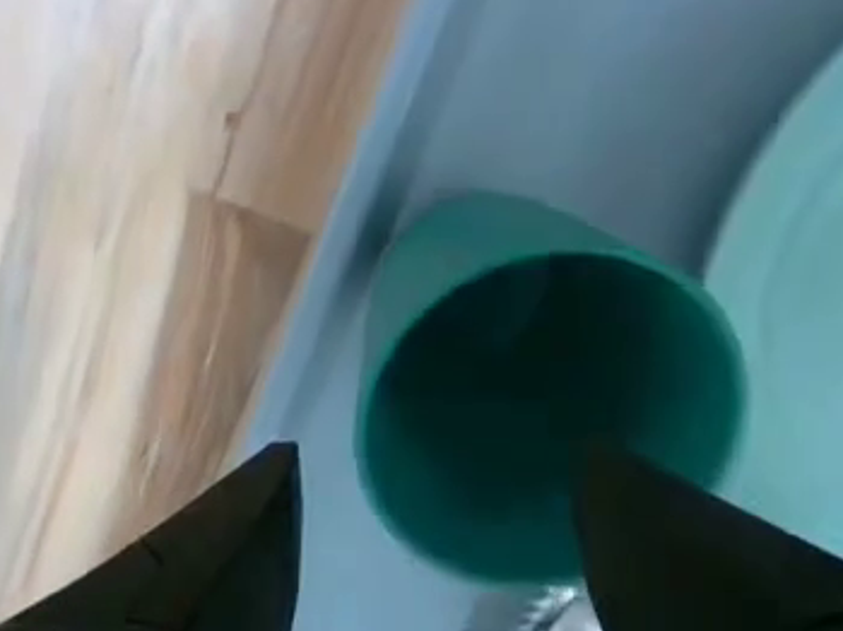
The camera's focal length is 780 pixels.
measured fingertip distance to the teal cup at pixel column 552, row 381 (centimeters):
13.1
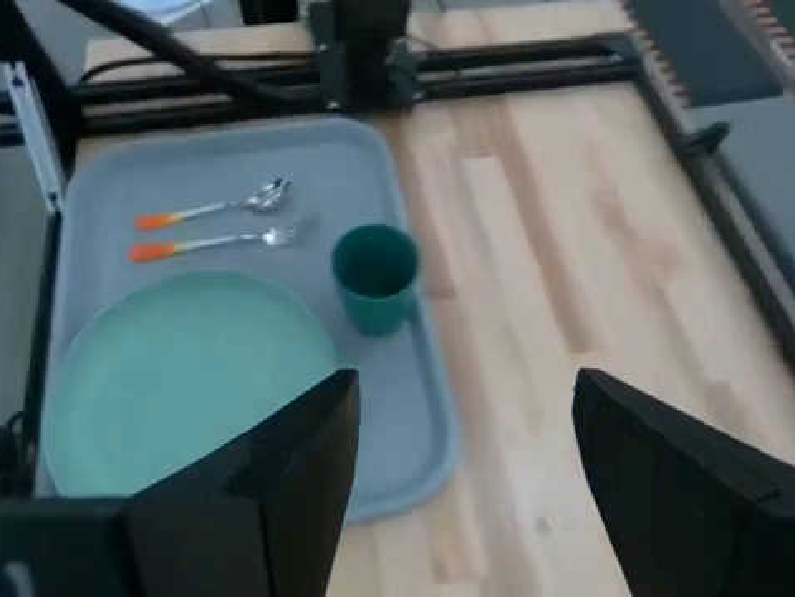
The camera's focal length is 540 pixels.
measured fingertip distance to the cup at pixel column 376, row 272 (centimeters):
43.0
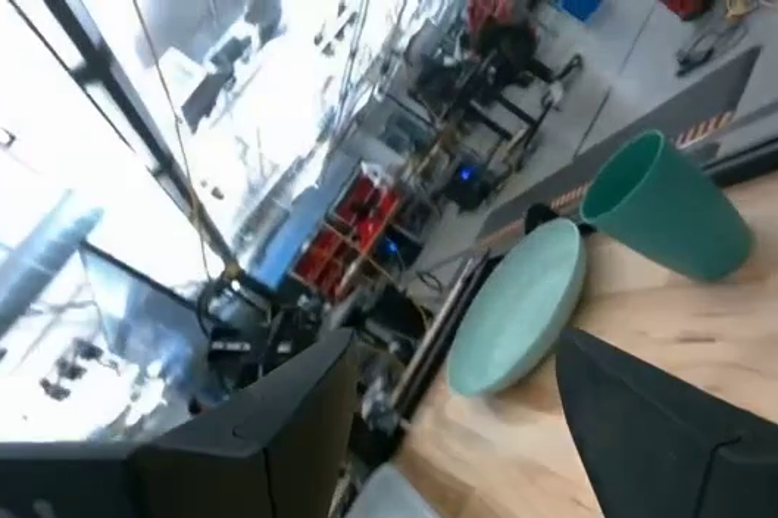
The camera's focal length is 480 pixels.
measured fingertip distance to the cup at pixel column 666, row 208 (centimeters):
27.8
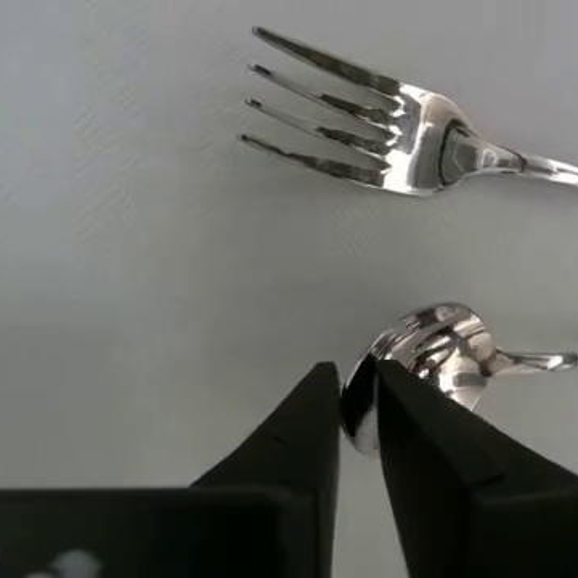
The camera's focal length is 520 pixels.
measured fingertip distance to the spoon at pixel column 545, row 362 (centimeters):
8.0
